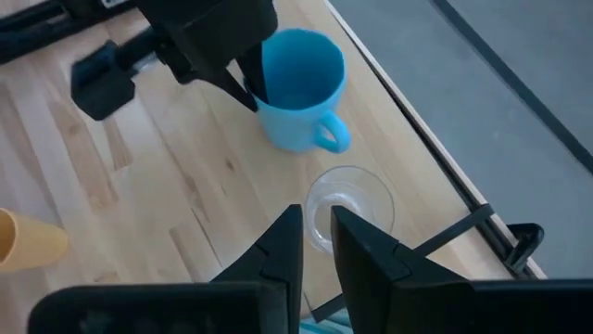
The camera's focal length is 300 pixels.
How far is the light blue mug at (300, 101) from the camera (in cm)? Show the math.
True size ≈ 11.2 cm
Opposite edges: (296, 28), (304, 150)
Apparent size = √((304 − 296)² + (150 − 28)²) = 122 px
Distance from the camera = focal length × true size / apparent size = 300 × 11.2 / 122 = 27.5 cm
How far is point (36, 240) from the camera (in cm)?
37.9
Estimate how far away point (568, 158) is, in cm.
128.2
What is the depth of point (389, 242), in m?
0.077
